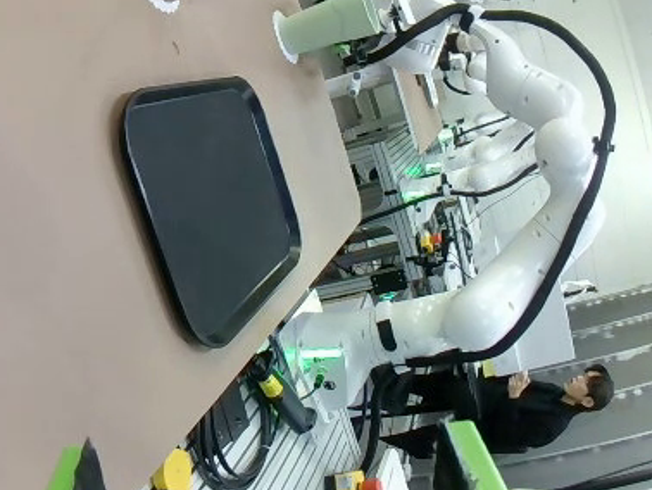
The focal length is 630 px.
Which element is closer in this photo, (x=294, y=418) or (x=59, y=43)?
(x=59, y=43)

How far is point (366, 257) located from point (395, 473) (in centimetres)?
163.2

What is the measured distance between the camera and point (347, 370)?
113.6cm

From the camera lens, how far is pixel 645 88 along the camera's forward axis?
4.593 meters

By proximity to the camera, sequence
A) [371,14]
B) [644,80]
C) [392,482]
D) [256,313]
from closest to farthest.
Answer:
[256,313]
[371,14]
[392,482]
[644,80]

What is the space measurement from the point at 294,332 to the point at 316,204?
0.279m

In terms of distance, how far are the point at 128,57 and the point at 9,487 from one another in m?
0.409

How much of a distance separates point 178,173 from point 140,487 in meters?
0.309

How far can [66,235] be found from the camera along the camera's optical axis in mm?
444

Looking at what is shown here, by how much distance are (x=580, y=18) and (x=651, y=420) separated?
3.176 metres

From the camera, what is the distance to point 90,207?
478 mm

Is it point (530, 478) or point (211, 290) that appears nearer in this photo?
point (211, 290)

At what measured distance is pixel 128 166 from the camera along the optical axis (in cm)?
53.1

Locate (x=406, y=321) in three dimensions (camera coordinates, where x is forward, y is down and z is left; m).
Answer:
(1.104, 0.137, -0.144)

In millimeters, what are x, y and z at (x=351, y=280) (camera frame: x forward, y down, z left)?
(2705, 153, -109)

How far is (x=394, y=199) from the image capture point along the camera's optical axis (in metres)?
2.605

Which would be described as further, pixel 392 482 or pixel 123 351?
pixel 392 482

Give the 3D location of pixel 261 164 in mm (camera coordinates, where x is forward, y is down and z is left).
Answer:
(818, -106, 85)

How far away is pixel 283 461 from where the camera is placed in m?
1.019

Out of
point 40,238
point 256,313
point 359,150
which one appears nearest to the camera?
point 40,238

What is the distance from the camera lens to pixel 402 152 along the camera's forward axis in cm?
287.5

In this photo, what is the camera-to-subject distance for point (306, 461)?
1102mm

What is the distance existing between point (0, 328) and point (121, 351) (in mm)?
126
